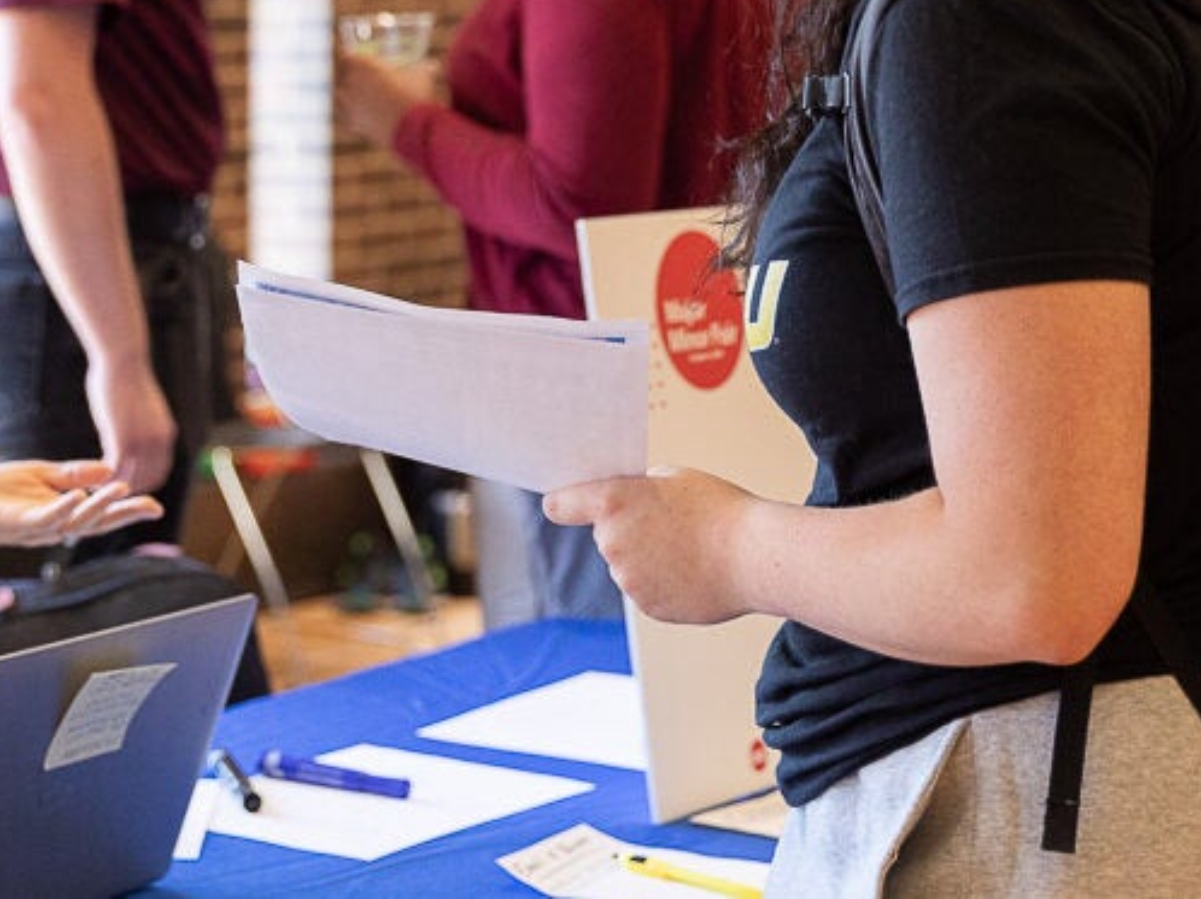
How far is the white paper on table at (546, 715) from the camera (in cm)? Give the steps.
Edge pixels: (418, 731), (647, 763)
Real size parallel to the image plane ≈ 20.3 cm
Size in the image = sqrt((647 - 418)^2 + (763 - 731)^2) = 231 px
Focal length ≈ 2720 px
Depth = focal length * real size / size in the image = 2720 * 20.3 / 231 = 239.0 cm
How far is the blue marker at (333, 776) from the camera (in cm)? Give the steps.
Edge pixels: (259, 761), (411, 789)
Real size parallel to the image plane ≈ 12.4 cm
Size in the image = sqrt((411 - 259)^2 + (789 - 761)^2) = 155 px
Depth = focal length * real size / size in the image = 2720 * 12.4 / 155 = 217.6 cm
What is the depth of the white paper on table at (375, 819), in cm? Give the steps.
Edge pixels: (208, 829), (589, 783)
Real size parallel to the image plane ≈ 29.9 cm
Size in the image = sqrt((589 - 208)^2 + (829 - 783)^2) = 384 px
Depth = focal length * real size / size in the image = 2720 * 29.9 / 384 = 211.8 cm
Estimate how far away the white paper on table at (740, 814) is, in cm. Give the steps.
Edge pixels: (692, 817), (781, 834)
Real size parallel to the image plane ≈ 7.1 cm
Size in the image = sqrt((781 - 692)^2 + (834 - 817)^2) = 91 px
Depth = focal length * real size / size in the image = 2720 * 7.1 / 91 = 212.2 cm
